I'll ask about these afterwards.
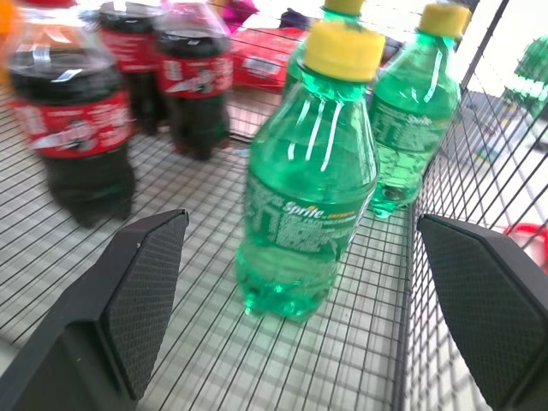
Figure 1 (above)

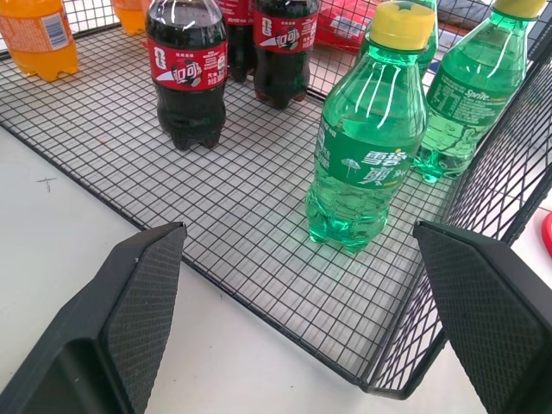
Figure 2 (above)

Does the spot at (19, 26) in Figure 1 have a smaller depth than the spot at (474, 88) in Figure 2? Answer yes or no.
yes
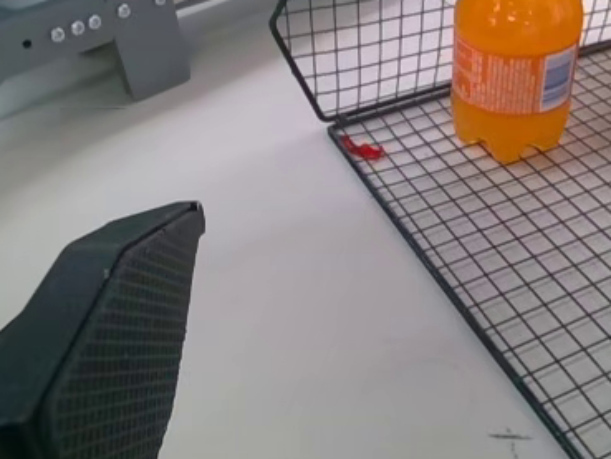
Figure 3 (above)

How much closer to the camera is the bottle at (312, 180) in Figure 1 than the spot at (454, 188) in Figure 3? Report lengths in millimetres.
186
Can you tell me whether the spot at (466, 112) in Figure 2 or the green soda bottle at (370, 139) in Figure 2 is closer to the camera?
green soda bottle at (370, 139) in Figure 2
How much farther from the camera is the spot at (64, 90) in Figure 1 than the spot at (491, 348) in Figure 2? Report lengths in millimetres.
120
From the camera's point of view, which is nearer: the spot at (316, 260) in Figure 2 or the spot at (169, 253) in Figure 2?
spot at (169, 253) in Figure 2
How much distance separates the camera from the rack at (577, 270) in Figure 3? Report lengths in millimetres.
279
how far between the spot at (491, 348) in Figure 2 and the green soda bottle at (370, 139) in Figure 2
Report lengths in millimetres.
139
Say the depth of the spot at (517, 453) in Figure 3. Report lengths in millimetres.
223
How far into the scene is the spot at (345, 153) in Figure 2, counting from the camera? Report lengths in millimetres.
200
